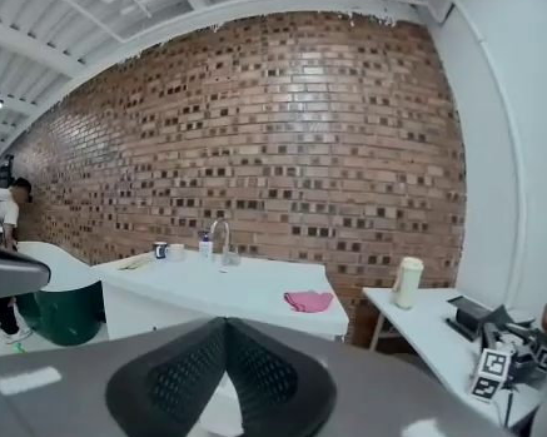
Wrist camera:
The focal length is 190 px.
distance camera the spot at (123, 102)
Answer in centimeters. around 105.2 cm
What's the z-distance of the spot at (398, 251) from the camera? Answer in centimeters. around 97.1 cm
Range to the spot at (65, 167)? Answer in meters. around 1.119 m
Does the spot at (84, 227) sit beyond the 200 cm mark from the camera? no
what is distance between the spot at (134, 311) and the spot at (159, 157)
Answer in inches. around 36.7 in
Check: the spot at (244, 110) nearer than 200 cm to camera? yes
